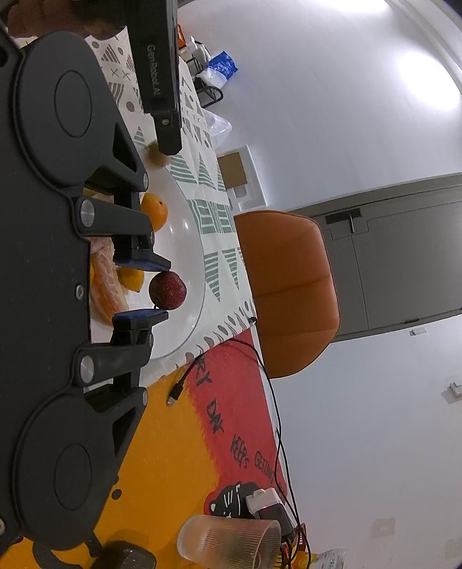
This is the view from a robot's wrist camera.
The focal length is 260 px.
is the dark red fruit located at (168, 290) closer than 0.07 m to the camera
No
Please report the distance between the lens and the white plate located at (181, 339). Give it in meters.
Around 0.242 m
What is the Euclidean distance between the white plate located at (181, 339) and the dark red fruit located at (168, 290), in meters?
Around 0.112 m
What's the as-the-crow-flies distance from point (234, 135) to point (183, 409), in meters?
Around 1.868 m
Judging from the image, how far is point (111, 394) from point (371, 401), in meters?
Around 1.099 m
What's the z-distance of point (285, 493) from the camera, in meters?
Around 0.508 m
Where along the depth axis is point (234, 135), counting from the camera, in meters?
Around 1.665 m
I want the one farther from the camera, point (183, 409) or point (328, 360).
Point (328, 360)
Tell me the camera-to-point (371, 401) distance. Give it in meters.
Around 0.890 m
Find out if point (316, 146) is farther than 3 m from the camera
No
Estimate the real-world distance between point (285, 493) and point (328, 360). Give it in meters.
Around 1.026 m
